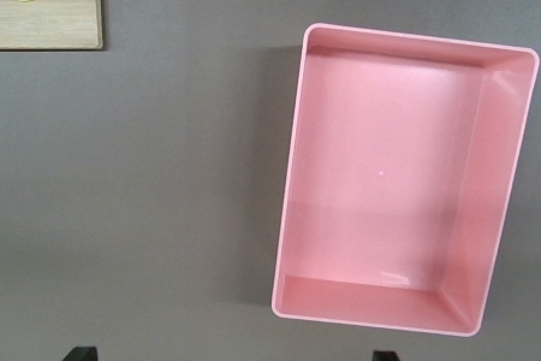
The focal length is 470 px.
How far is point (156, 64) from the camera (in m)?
0.58
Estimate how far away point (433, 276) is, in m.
0.62
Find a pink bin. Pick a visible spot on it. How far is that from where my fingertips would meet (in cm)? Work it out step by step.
Where the fingertips would meet: pixel (239, 359), depth ≈ 16.4 cm
Pink bin: pixel (409, 122), depth ≈ 58.4 cm
Ahead = object depth − fingertip depth = 58.4 − 16.4 = 42.0 cm
Right of the fingertips ≈ 18.6 cm
Down from the fingertips ≈ -14.5 cm
Straight-line distance = √(ahead² + right² + down²) = √(42.0² + 18.6² + (-14.5)²) = 48.2 cm
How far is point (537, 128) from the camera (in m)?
0.58
